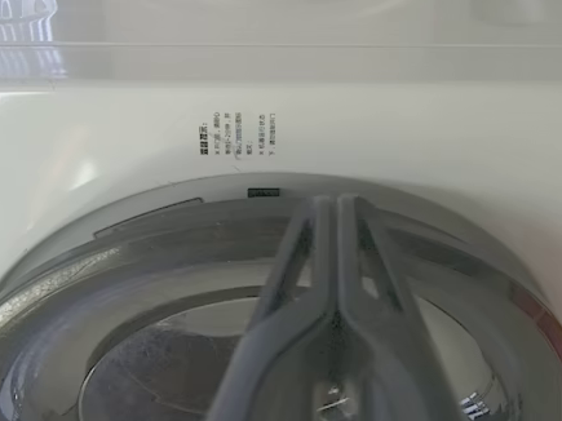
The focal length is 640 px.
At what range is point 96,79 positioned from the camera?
0.333m

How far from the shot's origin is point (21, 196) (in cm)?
37.1

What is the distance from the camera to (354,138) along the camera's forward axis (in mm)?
346

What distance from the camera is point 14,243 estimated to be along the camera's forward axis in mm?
390

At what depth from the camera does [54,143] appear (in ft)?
1.151

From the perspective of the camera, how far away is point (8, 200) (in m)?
0.372

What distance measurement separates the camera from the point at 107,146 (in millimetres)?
351

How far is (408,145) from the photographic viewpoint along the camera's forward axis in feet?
1.143
